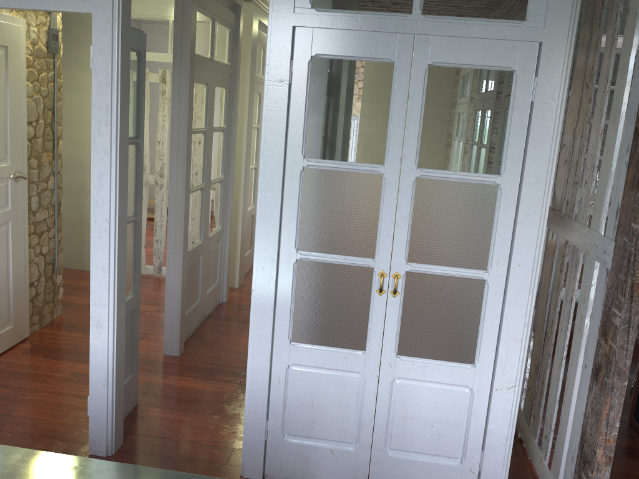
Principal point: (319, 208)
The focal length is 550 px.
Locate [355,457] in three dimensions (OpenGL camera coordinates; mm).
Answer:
(174, -1208, -2680)

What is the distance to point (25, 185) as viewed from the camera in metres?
3.90

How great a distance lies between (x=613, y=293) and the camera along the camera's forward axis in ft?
7.36

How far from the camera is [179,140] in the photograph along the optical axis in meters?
3.75

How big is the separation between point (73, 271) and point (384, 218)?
4.36 metres

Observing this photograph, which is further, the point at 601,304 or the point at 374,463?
the point at 374,463

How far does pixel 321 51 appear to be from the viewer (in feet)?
7.83

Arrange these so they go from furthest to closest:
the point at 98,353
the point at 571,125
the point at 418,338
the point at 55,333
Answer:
the point at 55,333
the point at 571,125
the point at 98,353
the point at 418,338

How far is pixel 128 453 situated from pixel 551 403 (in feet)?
7.26

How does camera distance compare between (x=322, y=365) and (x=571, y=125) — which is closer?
(x=322, y=365)

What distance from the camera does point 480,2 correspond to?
7.53 feet

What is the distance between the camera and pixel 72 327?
4372 mm

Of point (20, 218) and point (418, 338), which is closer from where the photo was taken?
point (418, 338)

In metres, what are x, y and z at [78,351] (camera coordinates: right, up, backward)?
(-1.73, -1.03, -3.97)

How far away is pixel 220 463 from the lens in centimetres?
286

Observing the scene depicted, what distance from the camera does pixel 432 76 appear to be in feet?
7.76

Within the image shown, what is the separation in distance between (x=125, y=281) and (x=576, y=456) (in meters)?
2.27

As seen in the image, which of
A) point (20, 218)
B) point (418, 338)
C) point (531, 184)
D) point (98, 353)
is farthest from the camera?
point (20, 218)

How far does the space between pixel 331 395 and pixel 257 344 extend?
43cm

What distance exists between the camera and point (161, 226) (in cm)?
565

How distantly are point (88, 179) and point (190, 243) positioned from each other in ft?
4.00

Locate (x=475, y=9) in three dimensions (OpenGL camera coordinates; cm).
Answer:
(65, 83, -230)

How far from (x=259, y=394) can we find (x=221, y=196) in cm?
249
